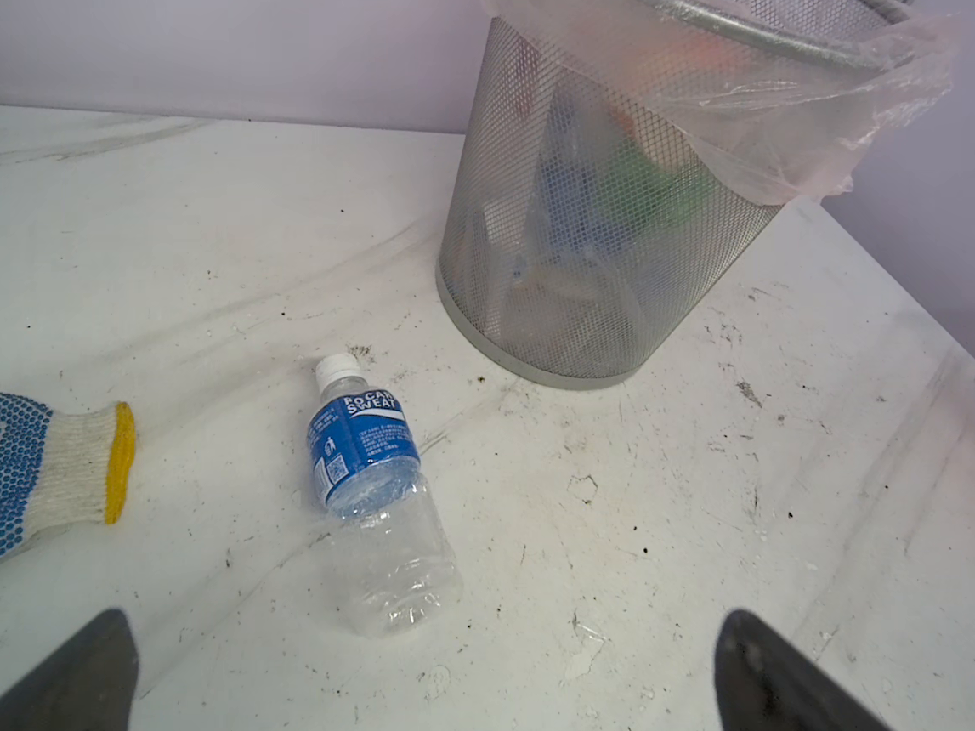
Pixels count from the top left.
Is the bin @ (512, 188) positioned to the left or right of the gripper in this frame? Format: JSON
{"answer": "right"}
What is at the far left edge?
It is part of a knitted glove with blue dots and a yellow-edged cuff.
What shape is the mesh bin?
Round, tapering towards the base
How far ahead of the fingertips, in the direction they point, is the spot @ (380, 498)? Use centimetres. Round it. Format: JSON
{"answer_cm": 19}
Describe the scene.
A clear plastic bottle with a blue label and white cap lies on a scuffed white surface. Behind it stands a silver mesh bin with a clear liner and colourful items inside, and part of a knitted glove shows at the left. Two dark, blurry gripper tips are at the bottom of the picture.
